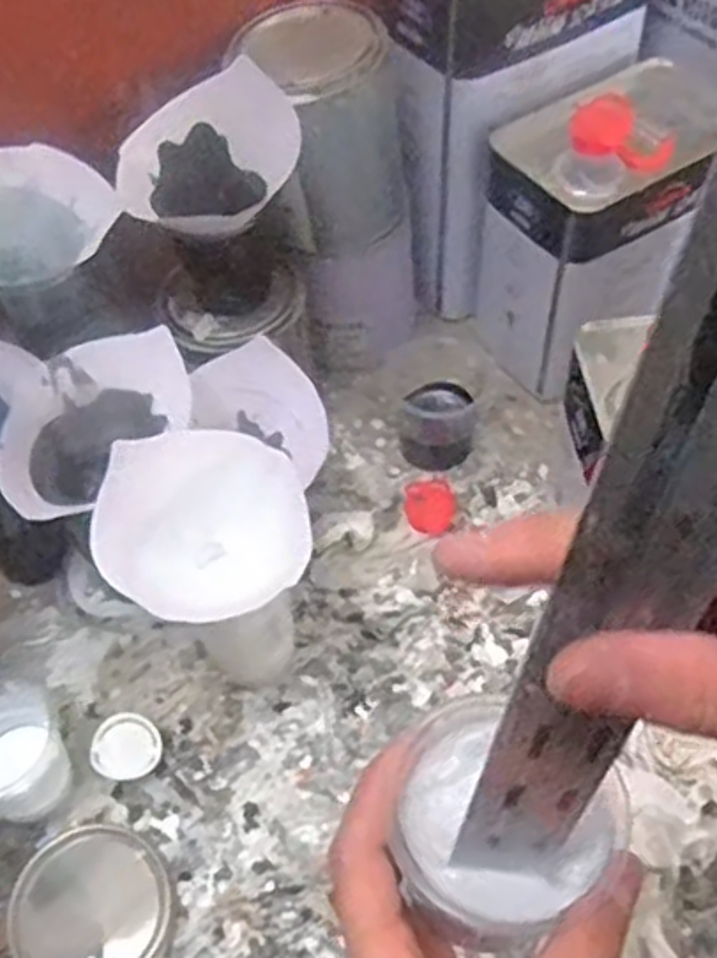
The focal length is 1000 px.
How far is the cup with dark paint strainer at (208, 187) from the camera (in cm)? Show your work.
Edge pixels: (130, 133), (265, 298)
Physical size ~ 14.0 cm
Size in pixels = sqrt((265 - 130)**2 + (298 - 133)**2) = 213 px
Distance = focal length * physical size / size in pixels = 1000 * 14.0 / 213 = 65.7 cm
